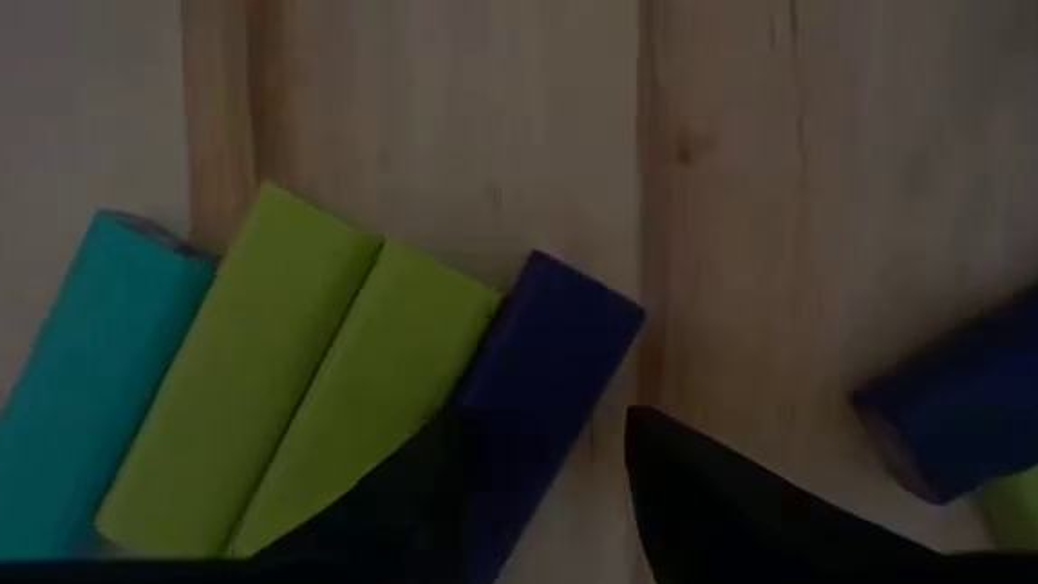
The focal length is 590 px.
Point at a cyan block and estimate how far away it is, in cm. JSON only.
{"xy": [60, 398], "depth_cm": 10.9}
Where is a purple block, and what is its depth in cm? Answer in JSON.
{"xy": [536, 369], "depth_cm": 10.7}
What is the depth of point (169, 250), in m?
0.108
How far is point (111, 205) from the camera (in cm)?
12.1
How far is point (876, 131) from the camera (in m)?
0.120
